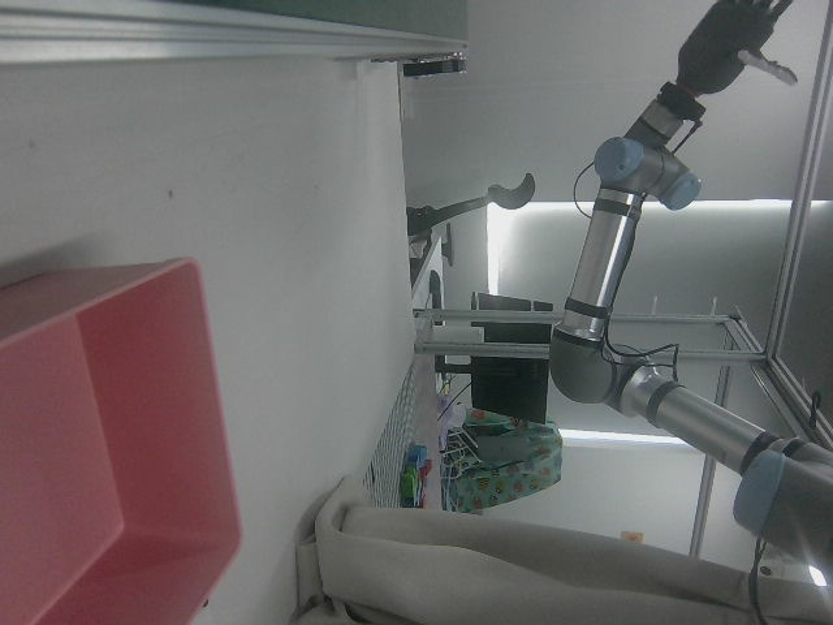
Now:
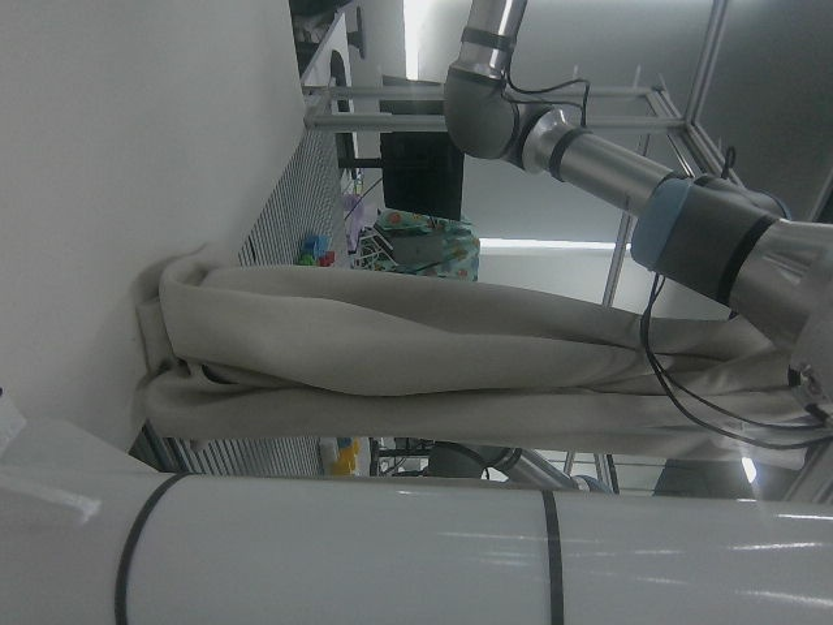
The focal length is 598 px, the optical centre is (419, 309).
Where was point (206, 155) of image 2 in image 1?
[352, 404]
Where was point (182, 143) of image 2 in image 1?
[339, 400]
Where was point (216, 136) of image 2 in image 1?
[359, 385]
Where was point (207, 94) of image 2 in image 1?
[357, 355]
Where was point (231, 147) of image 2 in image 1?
[367, 391]
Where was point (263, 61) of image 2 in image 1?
[391, 313]
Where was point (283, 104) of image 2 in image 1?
[401, 341]
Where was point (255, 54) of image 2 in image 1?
[387, 310]
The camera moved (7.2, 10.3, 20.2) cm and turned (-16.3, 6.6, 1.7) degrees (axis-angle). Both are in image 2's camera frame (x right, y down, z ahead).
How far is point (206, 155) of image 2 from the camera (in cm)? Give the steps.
Same point in image 1: (352, 404)
Lens distortion: small
Corrected for the turn = (352, 404) rotated by (16.3, -6.6, -1.7) degrees = (281, 236)
Disparity in y = 236 − 155 = 81 px
Pixels from centre = 236 − 309 = -73 px
Depth = (focal length × move down − pixels from centre × move ahead) / disparity = (598 × 10.3 − (-73) × 20.2) / 81 = (6159.4 − (-1474.6)) / 81 = 7634 / 81 = 94.2 cm
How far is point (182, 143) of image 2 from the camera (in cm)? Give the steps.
Same point in image 1: (339, 400)
Lens distortion: small
Corrected for the turn = (339, 400) rotated by (16.3, -6.6, -1.7) degrees = (268, 232)
Disparity in y = 232 − 143 = 89 px
Pixels from centre = 232 − 309 = -77 px
Depth = (focal length × move down − pixels from centre × move ahead) / disparity = (598 × 10.3 − (-77) × 20.2) / 89 = (6159.4 − (-1555.4)) / 89 = 7714.8 / 89 = 86.7 cm
